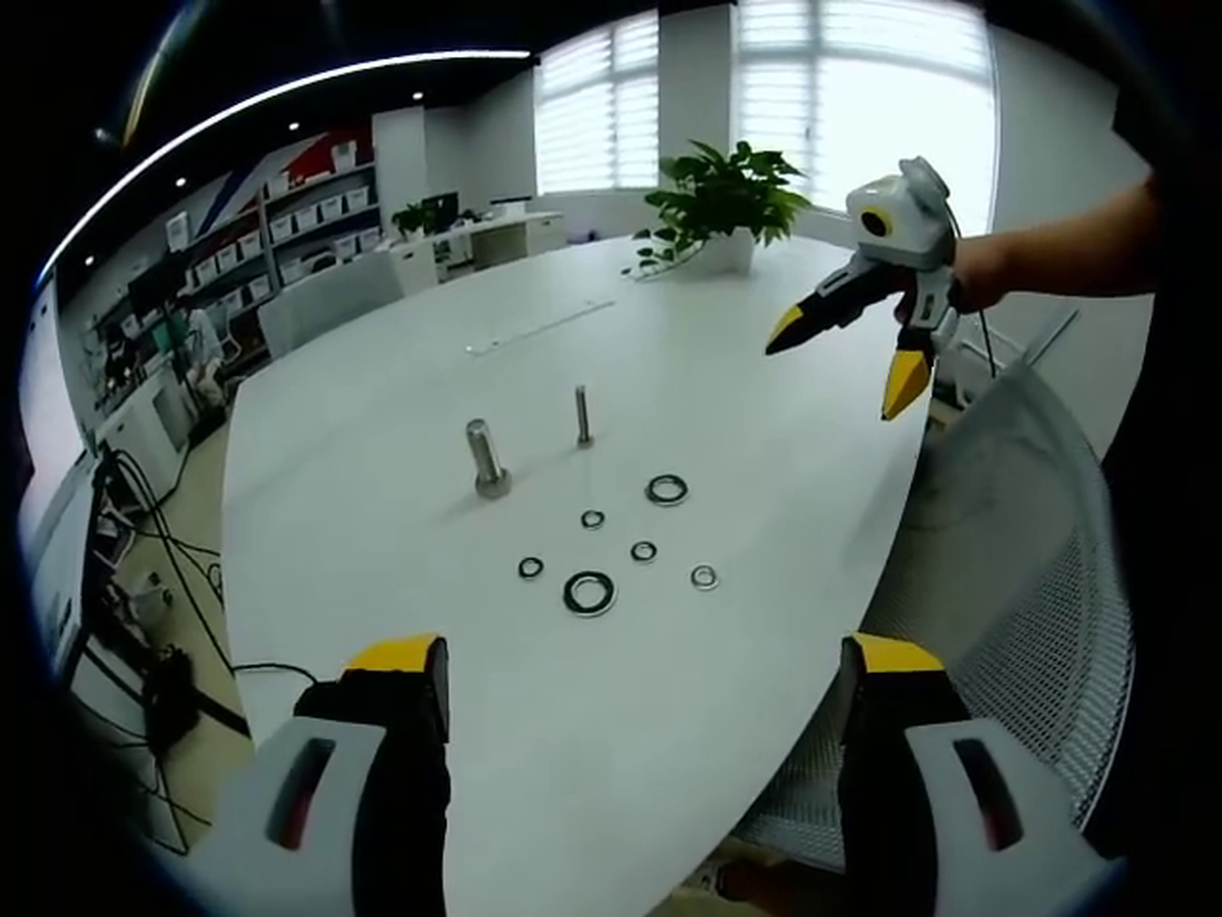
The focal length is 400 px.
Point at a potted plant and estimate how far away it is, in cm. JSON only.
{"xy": [724, 193], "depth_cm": 81.4}
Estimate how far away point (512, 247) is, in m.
2.716
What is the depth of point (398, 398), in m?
0.471
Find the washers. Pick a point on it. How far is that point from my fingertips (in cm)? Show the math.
Where the fingertips would meet: pixel (642, 657), depth ≈ 11.6 cm
Washers: pixel (589, 593), depth ≈ 26.0 cm
Ahead = object depth - fingertip depth = 26.0 - 11.6 = 14.4 cm
Right of the fingertips ≈ -3.1 cm
Down from the fingertips ≈ 2.5 cm
Total distance = √(ahead² + right² + down²) = √(14.4² + (-3.1)² + 2.5²) = 14.9 cm
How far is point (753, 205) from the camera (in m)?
0.829
